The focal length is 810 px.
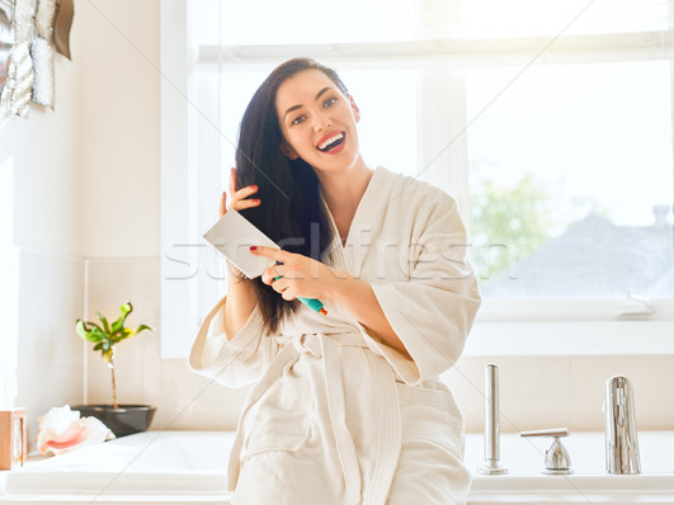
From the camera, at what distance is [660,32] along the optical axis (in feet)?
7.18

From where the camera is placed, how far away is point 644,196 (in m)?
2.27

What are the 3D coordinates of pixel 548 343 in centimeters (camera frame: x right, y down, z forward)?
(56, 24, 215)

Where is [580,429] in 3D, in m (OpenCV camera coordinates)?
(0.64, 0.46, 2.11)

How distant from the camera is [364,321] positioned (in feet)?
4.46

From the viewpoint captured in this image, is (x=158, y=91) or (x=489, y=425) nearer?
(x=489, y=425)

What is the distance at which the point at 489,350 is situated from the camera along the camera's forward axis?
2.15 metres

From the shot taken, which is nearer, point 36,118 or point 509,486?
point 509,486

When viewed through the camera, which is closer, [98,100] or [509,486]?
[509,486]

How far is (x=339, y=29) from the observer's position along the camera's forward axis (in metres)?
2.28

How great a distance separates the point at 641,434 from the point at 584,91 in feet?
3.12

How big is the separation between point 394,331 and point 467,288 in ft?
0.51

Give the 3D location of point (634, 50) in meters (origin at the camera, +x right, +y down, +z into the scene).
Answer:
(0.81, -0.56, 2.21)

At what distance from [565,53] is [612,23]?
148 millimetres

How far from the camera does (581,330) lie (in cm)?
217

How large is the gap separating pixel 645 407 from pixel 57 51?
180 cm

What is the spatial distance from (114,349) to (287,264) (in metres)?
1.06

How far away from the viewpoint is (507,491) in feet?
4.59

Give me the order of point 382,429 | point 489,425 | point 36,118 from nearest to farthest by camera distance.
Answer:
point 382,429 < point 489,425 < point 36,118

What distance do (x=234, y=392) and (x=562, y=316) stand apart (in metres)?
0.93

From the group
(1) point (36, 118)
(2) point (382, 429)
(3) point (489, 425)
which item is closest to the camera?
(2) point (382, 429)

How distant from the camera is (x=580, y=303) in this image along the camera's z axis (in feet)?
7.37

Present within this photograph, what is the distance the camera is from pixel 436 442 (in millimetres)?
1307
